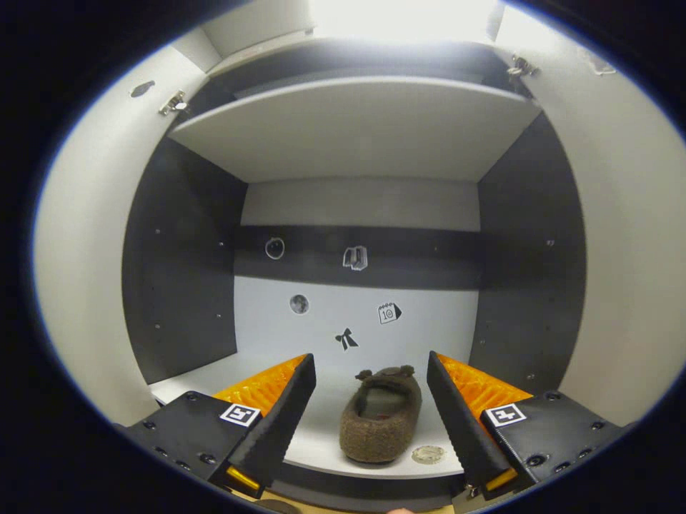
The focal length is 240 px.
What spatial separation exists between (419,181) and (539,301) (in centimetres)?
32.0

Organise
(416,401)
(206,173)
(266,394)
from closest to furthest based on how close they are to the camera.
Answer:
(266,394)
(416,401)
(206,173)

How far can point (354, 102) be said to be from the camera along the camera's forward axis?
8.26 inches

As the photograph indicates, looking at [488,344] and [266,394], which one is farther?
[488,344]

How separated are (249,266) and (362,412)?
0.37 m

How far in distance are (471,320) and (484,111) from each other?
0.38 meters

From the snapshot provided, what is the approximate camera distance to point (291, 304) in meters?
0.42

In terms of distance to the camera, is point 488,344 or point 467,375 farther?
point 488,344

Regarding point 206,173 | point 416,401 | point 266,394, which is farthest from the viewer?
point 206,173

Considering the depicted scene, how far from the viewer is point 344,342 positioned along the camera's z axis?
0.39 metres

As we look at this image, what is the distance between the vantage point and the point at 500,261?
272mm

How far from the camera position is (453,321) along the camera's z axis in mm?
355

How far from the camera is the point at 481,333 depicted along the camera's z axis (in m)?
0.31

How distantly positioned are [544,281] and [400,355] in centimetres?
28.9

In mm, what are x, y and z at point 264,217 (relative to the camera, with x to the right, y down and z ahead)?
(-168, -94, 457)

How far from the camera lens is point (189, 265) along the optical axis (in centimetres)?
33.2

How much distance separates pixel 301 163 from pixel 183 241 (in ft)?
0.85

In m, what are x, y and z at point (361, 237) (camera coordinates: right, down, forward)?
(0.034, -0.040, 0.409)

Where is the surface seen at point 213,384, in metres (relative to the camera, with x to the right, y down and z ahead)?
(-0.232, 0.240, 0.288)

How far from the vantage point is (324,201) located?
43.3 centimetres

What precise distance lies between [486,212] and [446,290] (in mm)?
172

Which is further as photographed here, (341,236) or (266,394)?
(341,236)

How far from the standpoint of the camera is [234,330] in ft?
1.47
